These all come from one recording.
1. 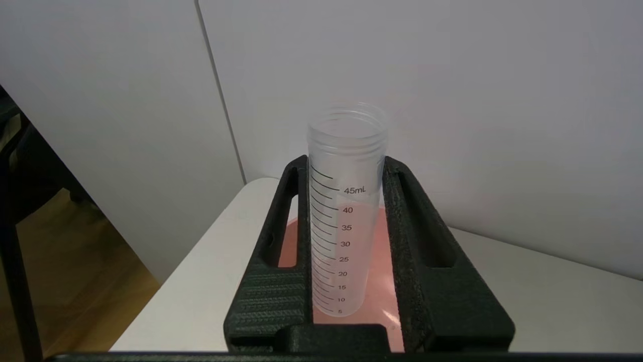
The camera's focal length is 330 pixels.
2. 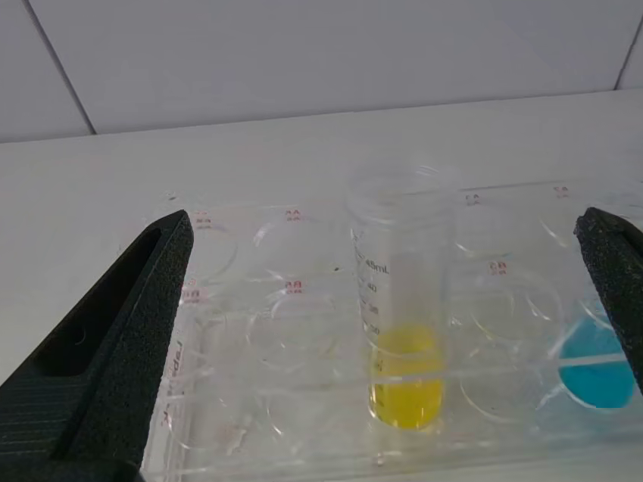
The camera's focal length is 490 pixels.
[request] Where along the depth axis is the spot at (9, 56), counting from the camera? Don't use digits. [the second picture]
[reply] Thirteen inches.
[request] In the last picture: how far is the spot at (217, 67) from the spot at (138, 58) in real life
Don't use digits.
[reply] Two inches.
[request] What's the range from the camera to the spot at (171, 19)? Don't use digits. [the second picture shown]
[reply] Thirteen inches.
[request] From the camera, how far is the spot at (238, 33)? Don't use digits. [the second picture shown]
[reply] Thirteen inches.
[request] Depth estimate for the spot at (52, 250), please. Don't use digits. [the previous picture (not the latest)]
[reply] Fifty-five inches.
